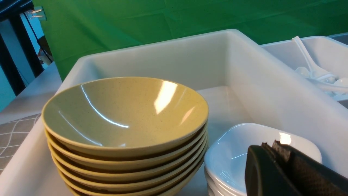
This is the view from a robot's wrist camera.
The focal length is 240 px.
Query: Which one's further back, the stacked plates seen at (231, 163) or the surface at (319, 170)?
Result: the stacked plates seen at (231, 163)
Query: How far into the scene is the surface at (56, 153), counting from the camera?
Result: 0.280 metres
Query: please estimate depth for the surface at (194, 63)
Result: 0.605 metres
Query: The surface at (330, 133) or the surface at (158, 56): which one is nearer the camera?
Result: the surface at (330, 133)
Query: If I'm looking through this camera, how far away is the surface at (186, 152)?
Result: 0.280 metres
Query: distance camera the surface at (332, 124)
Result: 0.287 metres
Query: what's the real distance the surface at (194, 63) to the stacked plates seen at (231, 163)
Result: 0.348 metres
